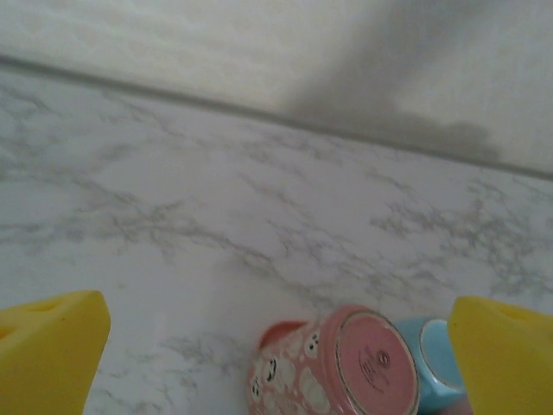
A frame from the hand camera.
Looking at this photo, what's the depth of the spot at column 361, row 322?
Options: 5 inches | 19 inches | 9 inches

9 inches

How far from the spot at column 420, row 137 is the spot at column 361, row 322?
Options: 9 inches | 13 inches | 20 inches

20 inches

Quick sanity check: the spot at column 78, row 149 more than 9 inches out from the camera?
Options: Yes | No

Yes

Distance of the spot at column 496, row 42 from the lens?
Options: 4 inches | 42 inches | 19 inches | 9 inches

19 inches

